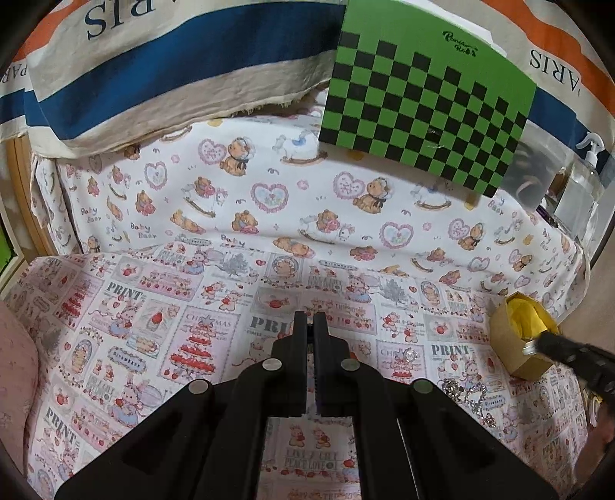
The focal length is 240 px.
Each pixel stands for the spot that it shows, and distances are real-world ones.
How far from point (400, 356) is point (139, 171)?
1.091 ft

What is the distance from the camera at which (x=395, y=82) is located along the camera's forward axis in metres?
0.125

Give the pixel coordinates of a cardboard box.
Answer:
(515, 346)

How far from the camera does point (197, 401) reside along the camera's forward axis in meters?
0.058

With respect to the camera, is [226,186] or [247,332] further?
[226,186]

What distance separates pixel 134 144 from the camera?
0.614 ft

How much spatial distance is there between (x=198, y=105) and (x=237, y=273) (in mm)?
172

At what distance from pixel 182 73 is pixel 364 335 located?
0.931 ft

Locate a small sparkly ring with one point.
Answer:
(409, 355)

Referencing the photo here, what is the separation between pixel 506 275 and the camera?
256 millimetres

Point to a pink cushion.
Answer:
[15,385]

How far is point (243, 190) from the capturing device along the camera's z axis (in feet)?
0.718

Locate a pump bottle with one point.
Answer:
(588, 162)

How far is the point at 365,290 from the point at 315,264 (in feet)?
0.202

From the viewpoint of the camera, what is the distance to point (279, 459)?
0.370ft

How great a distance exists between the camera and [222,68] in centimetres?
14.6

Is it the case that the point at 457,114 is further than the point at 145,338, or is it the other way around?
the point at 145,338

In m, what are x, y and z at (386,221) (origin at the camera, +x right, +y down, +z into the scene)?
(0.080, -0.035, 0.223)

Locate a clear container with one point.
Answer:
(538,173)

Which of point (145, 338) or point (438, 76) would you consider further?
point (145, 338)

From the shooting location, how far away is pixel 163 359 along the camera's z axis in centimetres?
15.3

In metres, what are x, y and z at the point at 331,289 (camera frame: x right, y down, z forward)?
(0.025, 0.033, 0.233)
